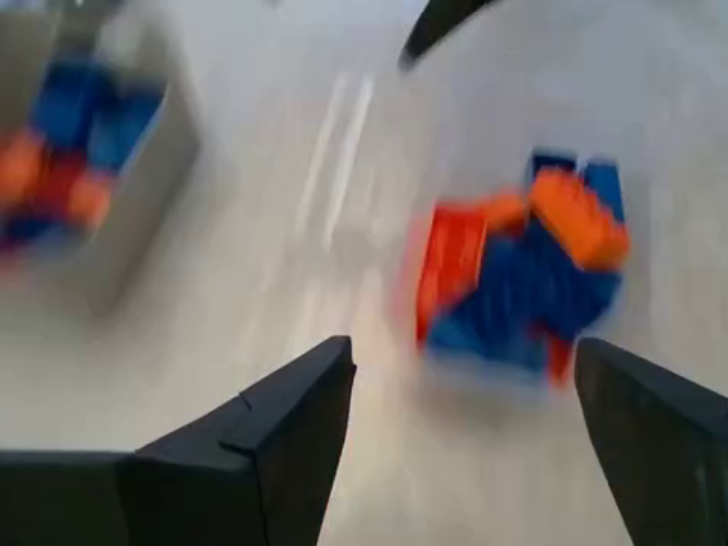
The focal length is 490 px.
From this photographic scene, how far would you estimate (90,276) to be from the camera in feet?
0.92

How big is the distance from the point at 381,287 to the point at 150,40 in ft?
0.73

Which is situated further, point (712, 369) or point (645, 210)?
point (645, 210)

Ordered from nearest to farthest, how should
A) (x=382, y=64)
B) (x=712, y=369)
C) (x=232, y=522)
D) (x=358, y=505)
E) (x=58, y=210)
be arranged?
1. (x=232, y=522)
2. (x=358, y=505)
3. (x=712, y=369)
4. (x=58, y=210)
5. (x=382, y=64)

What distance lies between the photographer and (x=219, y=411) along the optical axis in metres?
0.07

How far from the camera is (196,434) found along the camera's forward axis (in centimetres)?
6.7

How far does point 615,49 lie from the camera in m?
0.42

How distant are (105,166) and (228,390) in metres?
0.16

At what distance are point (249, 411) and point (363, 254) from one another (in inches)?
10.37

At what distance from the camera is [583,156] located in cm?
36.5

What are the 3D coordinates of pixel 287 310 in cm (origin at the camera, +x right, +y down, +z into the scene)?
(-4.8, 2.4, 31.7)

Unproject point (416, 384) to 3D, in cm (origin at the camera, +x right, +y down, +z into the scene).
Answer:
(3.2, 6.6, 29.1)

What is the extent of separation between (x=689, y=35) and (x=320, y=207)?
38.0 centimetres

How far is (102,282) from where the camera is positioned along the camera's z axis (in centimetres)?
29.3

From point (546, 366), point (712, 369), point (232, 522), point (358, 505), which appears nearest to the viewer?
point (232, 522)

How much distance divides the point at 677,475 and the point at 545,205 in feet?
0.77

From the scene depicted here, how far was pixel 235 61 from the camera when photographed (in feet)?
1.39

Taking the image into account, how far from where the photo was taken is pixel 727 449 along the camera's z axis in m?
0.06

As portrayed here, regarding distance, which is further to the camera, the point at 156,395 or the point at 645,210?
the point at 645,210

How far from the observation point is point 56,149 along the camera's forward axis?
0.33 metres

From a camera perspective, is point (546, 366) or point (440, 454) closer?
point (546, 366)

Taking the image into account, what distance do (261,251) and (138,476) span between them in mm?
302

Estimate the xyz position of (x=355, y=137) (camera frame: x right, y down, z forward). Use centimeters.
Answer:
(-0.6, -10.4, 38.1)
